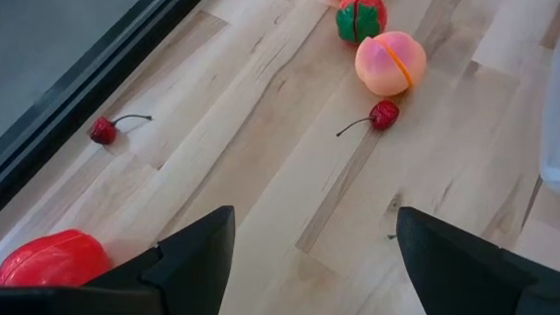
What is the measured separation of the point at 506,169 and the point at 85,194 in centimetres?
34.4

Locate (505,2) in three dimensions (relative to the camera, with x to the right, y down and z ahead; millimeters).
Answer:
(218, -150, 310)

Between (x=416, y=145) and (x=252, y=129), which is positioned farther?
(x=252, y=129)

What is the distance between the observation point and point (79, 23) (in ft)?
5.71

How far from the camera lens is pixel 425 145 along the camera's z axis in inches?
10.28

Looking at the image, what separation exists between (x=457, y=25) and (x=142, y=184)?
32.3 cm

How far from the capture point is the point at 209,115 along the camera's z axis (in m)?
0.30

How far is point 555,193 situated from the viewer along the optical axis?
0.23 metres

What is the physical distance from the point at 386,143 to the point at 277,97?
0.10 metres

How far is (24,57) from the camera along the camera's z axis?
1.68 meters

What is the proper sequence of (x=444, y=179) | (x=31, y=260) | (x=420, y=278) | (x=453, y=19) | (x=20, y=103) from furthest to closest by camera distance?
(x=20, y=103) → (x=453, y=19) → (x=444, y=179) → (x=31, y=260) → (x=420, y=278)

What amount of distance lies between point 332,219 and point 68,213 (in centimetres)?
22.0

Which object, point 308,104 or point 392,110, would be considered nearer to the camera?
point 392,110

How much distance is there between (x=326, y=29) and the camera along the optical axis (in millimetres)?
321

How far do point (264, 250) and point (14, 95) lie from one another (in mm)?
1885

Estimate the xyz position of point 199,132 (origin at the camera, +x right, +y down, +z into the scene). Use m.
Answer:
(-0.071, -0.022, 0.292)

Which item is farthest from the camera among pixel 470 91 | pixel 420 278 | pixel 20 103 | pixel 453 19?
pixel 20 103

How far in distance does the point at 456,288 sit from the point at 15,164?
335mm

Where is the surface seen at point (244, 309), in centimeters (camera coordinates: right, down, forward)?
(-2.5, 10.8, 22.9)

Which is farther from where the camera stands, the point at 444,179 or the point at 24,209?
the point at 24,209

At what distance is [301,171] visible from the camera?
26.5cm

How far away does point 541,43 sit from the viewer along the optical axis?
0.29 m

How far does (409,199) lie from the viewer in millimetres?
245
